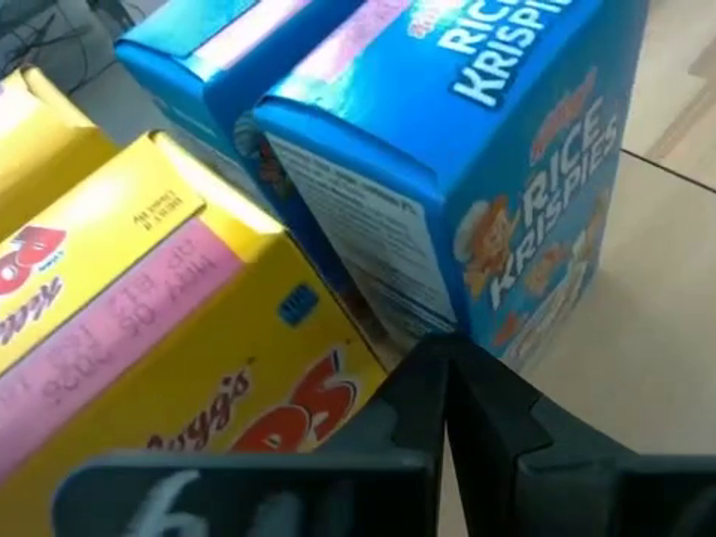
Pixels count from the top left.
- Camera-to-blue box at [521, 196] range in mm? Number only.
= 84
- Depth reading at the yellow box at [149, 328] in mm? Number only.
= 65
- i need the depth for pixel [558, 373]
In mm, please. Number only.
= 161
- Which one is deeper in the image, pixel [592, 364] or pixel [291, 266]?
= pixel [592, 364]
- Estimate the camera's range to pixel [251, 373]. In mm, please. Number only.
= 78
